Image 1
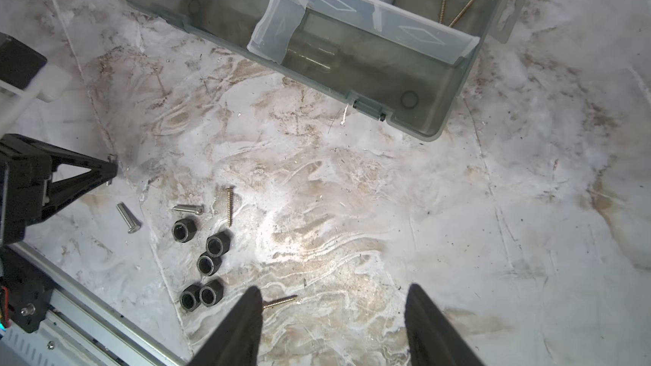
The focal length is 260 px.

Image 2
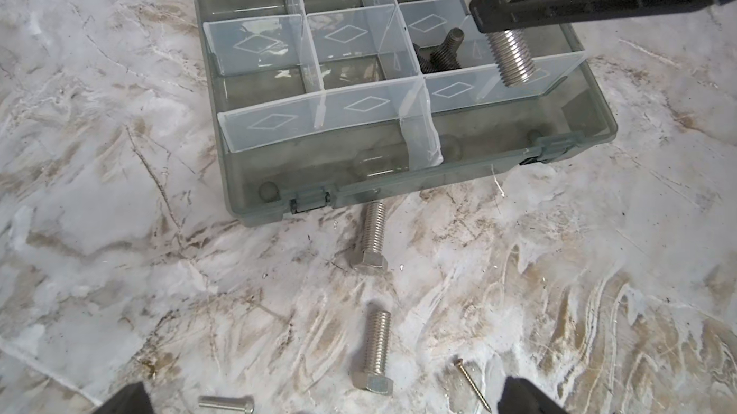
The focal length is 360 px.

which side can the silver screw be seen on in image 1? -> left
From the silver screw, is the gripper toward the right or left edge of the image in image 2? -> right
